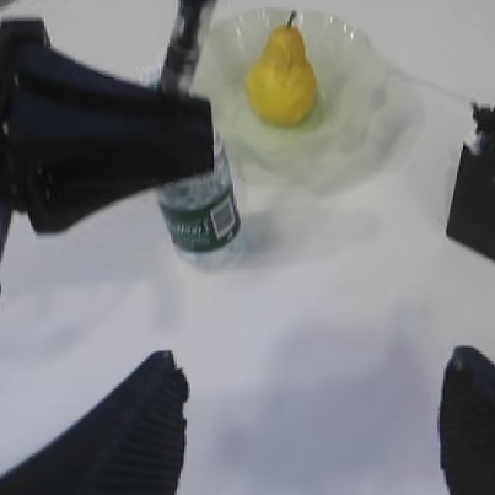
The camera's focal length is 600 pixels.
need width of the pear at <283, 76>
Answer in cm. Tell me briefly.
The pear at <283, 76> is approximately 6.8 cm in width.
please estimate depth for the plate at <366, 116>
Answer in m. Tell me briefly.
Relative to the camera, the plate at <366, 116> sits at a depth of 0.624 m.
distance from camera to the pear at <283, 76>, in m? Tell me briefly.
The pear at <283, 76> is at a depth of 0.582 m.
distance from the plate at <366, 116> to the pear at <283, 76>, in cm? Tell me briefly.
The plate at <366, 116> and the pear at <283, 76> sit about 9.9 cm from each other.
